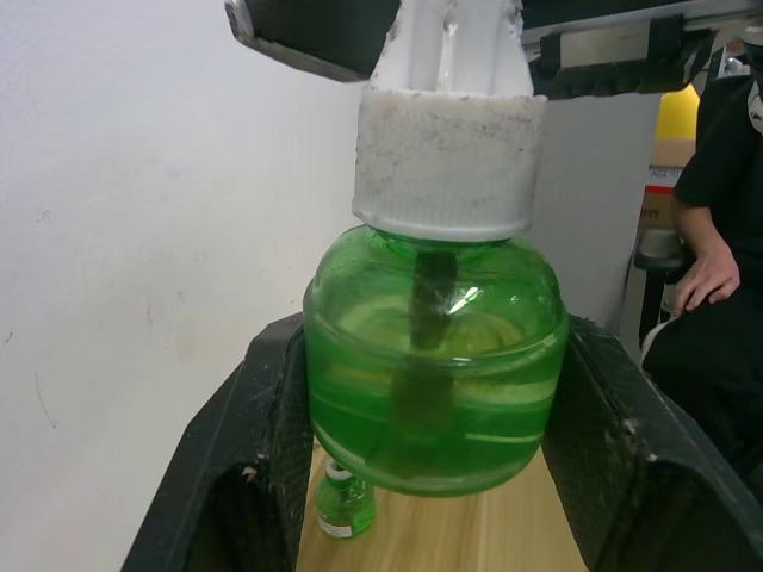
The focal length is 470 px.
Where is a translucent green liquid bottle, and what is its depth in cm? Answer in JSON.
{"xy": [438, 339], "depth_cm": 6.4}
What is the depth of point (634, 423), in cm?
6.0
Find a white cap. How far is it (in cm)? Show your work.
Location: (451, 118)
Opposite edges: (360, 112), (541, 124)
Size in pixels = sqrt((541 - 360)^2 + (124 - 112)^2) = 181 px
True size ≈ 2.4 cm
Depth = focal length * true size / size in pixels = 470 * 2.4 / 181 = 6.2 cm
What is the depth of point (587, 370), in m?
0.070
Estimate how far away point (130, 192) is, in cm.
31.5
